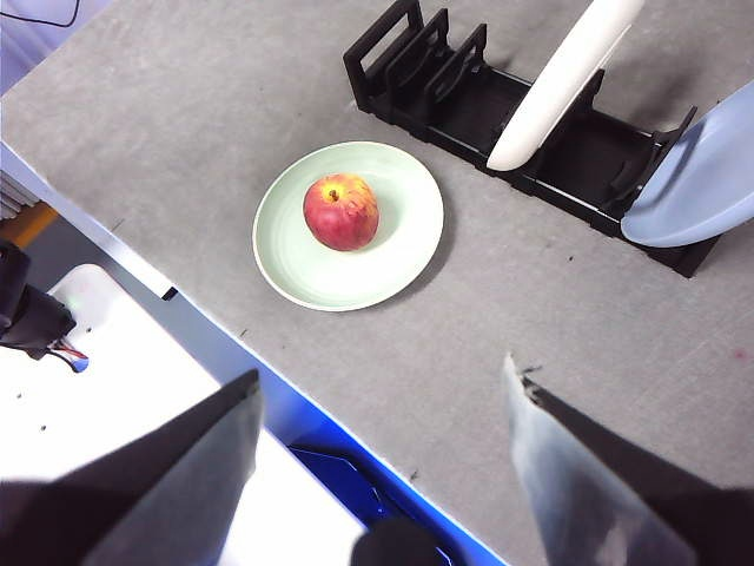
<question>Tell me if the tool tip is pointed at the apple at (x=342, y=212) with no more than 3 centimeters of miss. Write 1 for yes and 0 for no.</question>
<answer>0</answer>
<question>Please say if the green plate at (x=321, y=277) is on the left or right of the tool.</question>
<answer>To line up with the green plate at (x=321, y=277), the gripper must shift left.</answer>
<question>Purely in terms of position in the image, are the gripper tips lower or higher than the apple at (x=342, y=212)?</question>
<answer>The gripper tips are lower in the image.</answer>
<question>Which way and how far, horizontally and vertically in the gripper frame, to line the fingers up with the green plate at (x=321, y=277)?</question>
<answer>The in-plane displacement from the gripper axis to the green plate at (x=321, y=277) amounts to 65 millimeters left and 119 millimeters down.</answer>
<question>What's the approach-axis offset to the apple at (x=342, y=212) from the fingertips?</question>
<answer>Looking down the gripper's axis, the fingertips are behind the apple at (x=342, y=212) by 366 millimeters.</answer>
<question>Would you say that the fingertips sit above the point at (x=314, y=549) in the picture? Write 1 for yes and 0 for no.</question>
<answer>1.</answer>
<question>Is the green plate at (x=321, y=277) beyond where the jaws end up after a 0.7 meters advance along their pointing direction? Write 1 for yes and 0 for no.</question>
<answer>0</answer>
